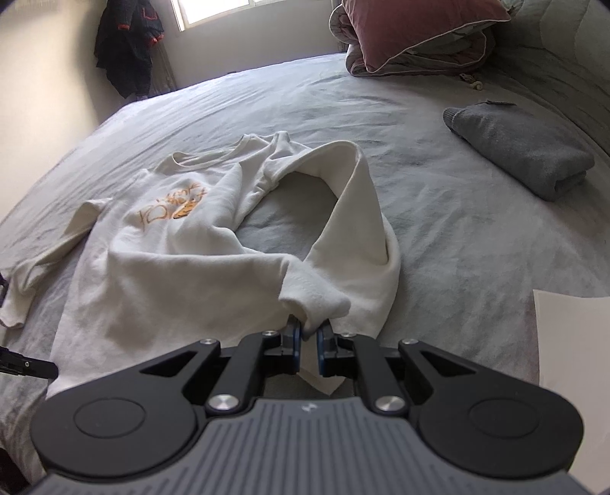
Question: The spot at (199, 375) vs the spot at (549, 261), which is nearer the lens? Answer in a sentence.
Answer: Pretty sure it's the spot at (199, 375).

Question: Relative to the camera, is the spot at (305, 131) farther off than the spot at (170, 382)?
Answer: Yes.

Question: What distance separates the spot at (359, 302) from the camera? Tell me briefly.
Answer: 0.19 m or so.

Question: Along the viewing direction, how far away is the spot at (282, 261)? Tell me briefly.
Answer: Maybe 0.16 m.

Question: how far apart the spot at (282, 261) and the spot at (359, 302)
Tell me briefly.
Answer: approx 0.07 m

Question: From the camera, how far is the spot at (174, 123)? Answer in a sentence.
Answer: That's 0.72 m.

Question: Distance between the spot at (305, 131) and the spot at (549, 261) please
Tell me briefly.
Answer: Close to 0.41 m.

